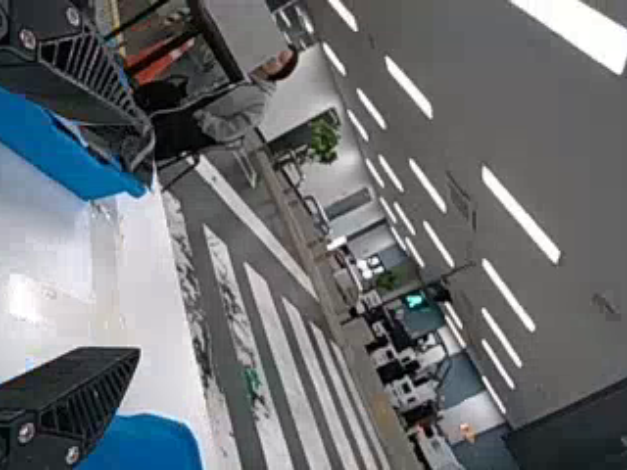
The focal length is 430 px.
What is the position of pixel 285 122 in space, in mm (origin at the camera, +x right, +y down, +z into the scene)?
(-523, -2034, 7649)

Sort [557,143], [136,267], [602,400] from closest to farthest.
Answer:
1. [136,267]
2. [602,400]
3. [557,143]

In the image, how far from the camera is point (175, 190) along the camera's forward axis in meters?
3.259

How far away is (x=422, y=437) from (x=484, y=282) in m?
3.591

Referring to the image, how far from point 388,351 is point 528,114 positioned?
22.052 ft

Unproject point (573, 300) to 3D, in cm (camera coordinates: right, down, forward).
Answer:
(260.8, 66.2, 441.0)

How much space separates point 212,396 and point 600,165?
9.503 feet

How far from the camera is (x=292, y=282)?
5.909 meters

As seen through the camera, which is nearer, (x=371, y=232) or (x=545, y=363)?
(x=545, y=363)

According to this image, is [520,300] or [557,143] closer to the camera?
[557,143]

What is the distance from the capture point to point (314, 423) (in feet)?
11.934

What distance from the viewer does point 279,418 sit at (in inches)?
116.61

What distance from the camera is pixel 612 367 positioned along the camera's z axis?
4354 millimetres

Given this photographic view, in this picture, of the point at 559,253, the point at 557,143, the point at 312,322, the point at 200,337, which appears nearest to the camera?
the point at 200,337

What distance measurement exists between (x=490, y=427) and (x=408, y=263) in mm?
5588

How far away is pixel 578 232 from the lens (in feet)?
11.939

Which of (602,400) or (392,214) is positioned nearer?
(602,400)

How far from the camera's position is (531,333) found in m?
6.189

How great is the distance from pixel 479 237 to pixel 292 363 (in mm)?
3598

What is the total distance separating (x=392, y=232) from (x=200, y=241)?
223.73 inches

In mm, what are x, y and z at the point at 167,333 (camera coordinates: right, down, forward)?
(-209, 142, 598)

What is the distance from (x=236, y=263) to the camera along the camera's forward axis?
3.795 meters

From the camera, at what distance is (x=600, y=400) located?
4.684 ft
